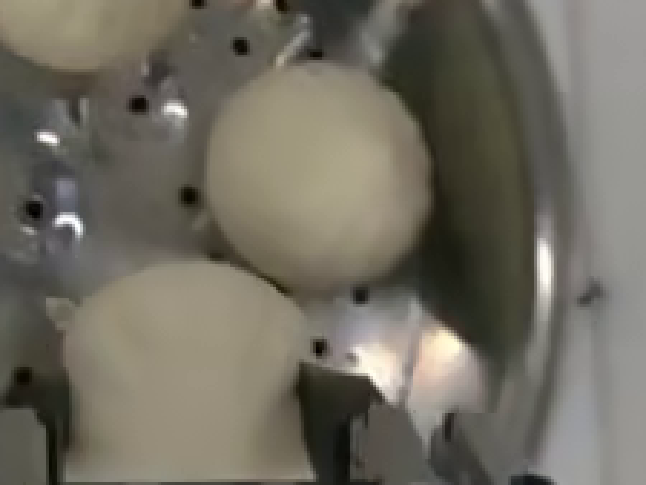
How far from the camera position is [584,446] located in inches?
21.59

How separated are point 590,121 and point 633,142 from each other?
3.0 cm

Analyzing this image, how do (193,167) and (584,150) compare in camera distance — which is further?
(584,150)

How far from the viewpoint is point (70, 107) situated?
0.972 ft

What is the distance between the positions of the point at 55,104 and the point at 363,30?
10.7cm

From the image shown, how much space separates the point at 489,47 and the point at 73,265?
0.475ft

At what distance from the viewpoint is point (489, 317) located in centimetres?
29.4

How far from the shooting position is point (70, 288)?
0.949 ft

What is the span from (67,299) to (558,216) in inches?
5.78

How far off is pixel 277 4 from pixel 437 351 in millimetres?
129

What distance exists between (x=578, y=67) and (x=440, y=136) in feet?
1.019

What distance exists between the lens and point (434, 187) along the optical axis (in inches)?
12.10

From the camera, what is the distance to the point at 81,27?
0.265 m

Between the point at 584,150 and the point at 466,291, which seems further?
the point at 584,150

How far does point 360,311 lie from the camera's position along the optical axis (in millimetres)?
313

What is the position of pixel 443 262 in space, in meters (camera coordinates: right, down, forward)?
(0.036, 0.006, 0.310)

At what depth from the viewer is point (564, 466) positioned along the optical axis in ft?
1.771

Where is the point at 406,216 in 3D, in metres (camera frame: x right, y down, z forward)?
(0.023, -0.008, 0.290)

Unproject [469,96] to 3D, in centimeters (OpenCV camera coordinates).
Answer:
(4.4, -4.6, 30.5)

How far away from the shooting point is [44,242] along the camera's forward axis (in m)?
0.288
